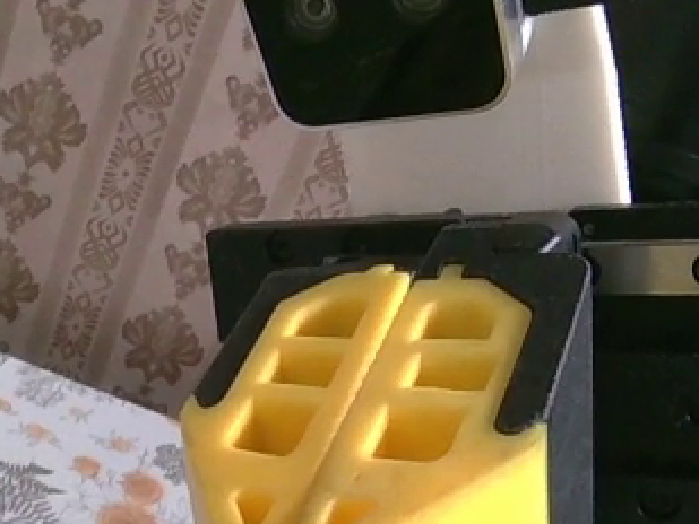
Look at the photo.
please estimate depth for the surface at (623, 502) 15.5 cm
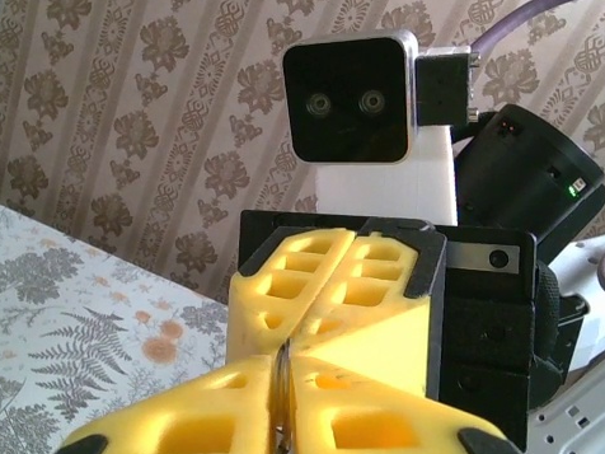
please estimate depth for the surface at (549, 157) 21.9 cm
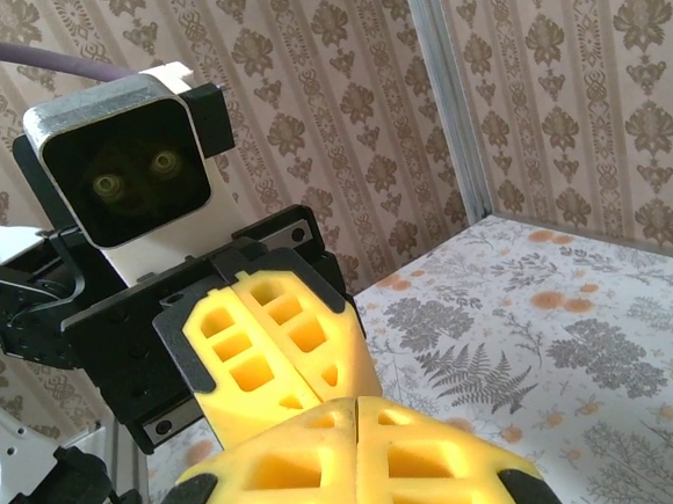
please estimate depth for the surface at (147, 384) 16.4 cm
